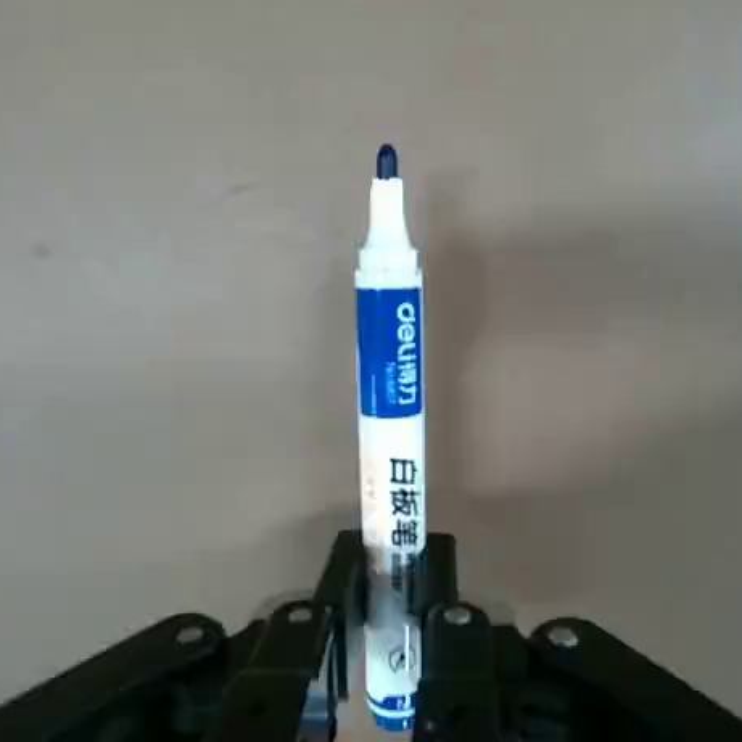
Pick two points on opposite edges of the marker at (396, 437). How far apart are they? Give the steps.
Real size ≈ 1.4 cm
Edges: (359, 438), (423, 437)
Size in the image = √((423 − 359)² + (438 − 437)²) = 64 px
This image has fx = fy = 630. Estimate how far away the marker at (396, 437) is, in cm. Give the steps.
Distance from the camera = focal length × real size / size in the image = 630 × 1.4 / 64 = 13.8 cm
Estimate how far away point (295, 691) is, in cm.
8.3
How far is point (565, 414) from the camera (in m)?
0.175
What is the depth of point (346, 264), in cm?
17.1
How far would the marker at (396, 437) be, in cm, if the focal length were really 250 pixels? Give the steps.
Distance from the camera = focal length × real size / size in the image = 250 × 1.4 / 64 = 5.5 cm
